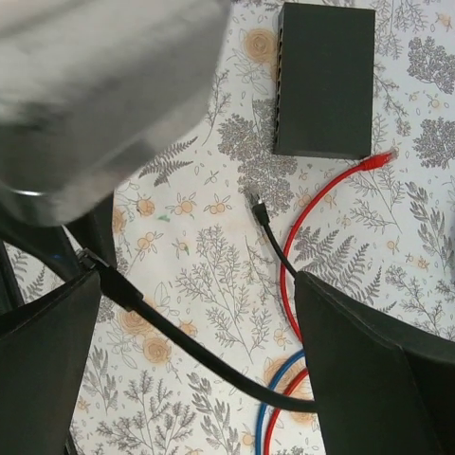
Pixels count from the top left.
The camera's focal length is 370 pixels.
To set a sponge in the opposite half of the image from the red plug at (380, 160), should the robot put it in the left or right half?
Left.
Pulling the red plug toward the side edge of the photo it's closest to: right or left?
Right.
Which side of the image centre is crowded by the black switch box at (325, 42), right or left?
Right.
